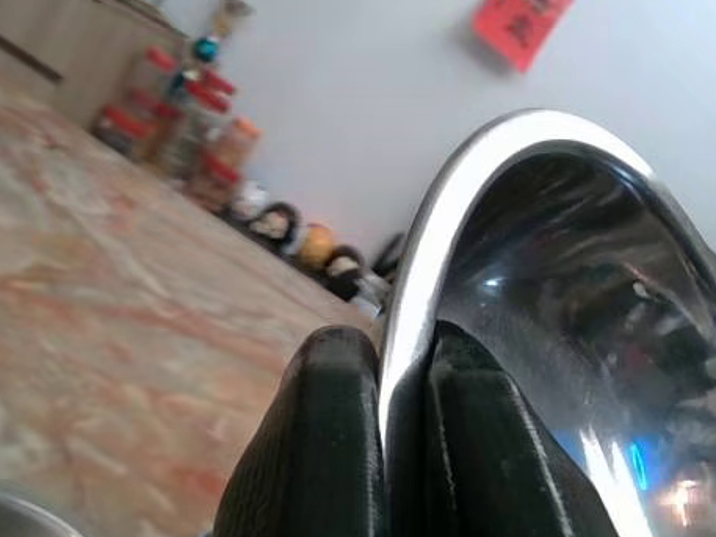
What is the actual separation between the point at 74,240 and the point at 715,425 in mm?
531

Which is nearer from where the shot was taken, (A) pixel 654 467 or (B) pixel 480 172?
(B) pixel 480 172

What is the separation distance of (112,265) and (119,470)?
27.2 cm

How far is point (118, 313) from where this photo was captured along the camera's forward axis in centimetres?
50.5

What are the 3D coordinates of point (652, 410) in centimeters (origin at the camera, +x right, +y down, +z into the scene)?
(9.0, 4.4, 19.6)

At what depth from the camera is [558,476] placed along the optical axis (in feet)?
0.21

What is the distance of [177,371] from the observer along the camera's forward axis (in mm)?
484

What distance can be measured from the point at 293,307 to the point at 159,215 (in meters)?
0.20

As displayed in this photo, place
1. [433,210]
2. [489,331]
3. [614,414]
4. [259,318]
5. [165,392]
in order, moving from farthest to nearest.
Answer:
[259,318], [165,392], [614,414], [489,331], [433,210]

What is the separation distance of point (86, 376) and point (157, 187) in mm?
527

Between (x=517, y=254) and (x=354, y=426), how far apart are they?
0.357 feet

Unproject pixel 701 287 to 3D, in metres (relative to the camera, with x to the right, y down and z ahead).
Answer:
(0.099, 0.006, 0.187)

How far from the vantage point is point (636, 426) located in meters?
0.20

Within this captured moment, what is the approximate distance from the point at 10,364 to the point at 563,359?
0.33 metres

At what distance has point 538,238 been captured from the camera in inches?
6.40

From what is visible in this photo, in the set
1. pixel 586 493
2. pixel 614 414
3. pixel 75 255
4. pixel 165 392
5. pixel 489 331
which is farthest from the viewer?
pixel 75 255

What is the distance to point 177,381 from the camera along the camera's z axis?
1.551 ft

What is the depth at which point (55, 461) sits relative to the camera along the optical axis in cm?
32.4

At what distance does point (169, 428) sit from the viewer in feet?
1.35

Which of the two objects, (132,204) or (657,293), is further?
(132,204)

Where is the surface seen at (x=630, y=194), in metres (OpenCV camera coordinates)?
(0.069, -0.018, 0.163)

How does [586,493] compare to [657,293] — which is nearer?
[586,493]

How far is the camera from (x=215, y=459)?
0.41 meters
